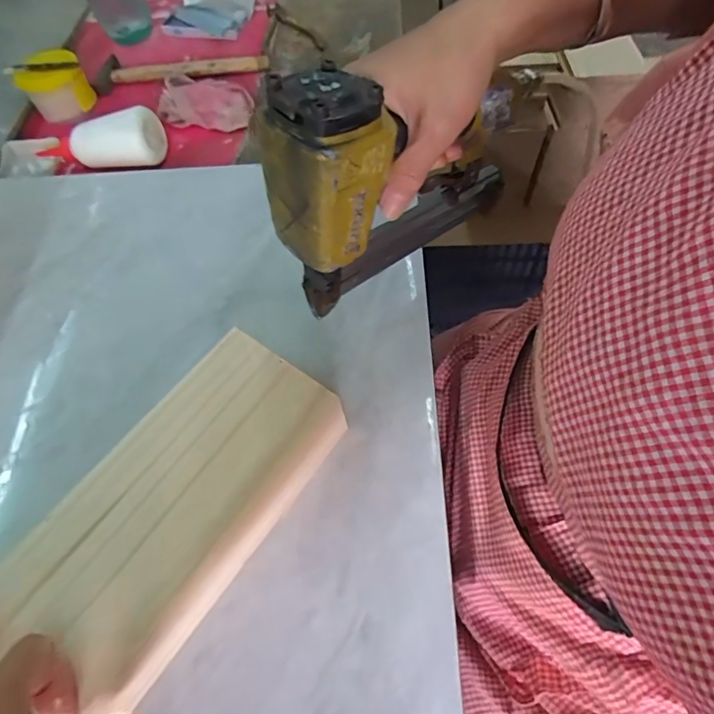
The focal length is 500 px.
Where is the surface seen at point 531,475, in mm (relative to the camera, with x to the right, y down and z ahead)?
(118, 78, 341)

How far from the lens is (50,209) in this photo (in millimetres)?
548

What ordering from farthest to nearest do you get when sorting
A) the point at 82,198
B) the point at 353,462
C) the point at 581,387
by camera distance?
the point at 82,198, the point at 353,462, the point at 581,387

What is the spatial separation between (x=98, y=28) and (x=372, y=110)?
77.6cm

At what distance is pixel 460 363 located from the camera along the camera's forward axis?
47.6cm

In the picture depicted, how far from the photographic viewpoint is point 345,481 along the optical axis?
0.38m

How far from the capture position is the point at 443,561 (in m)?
0.34

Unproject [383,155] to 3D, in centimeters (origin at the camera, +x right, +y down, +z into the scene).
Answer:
(1.5, -10.9, 25.8)

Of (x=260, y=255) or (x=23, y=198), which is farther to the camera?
(x=23, y=198)

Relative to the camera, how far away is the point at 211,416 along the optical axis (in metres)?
0.34

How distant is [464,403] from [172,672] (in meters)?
0.27

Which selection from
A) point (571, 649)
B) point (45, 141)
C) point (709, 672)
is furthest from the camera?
point (45, 141)

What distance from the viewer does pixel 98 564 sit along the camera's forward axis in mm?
301

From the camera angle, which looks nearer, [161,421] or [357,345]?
[161,421]

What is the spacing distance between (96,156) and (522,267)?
699mm

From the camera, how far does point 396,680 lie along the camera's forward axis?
0.32m

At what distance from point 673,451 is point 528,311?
0.938ft

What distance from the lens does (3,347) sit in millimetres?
456

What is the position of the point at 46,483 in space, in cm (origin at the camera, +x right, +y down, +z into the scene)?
(-23.9, 9.5, 39.7)

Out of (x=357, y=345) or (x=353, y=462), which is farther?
(x=357, y=345)

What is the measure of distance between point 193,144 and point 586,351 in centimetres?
57.8

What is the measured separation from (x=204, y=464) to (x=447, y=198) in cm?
26.8

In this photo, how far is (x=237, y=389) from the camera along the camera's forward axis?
13.73 inches
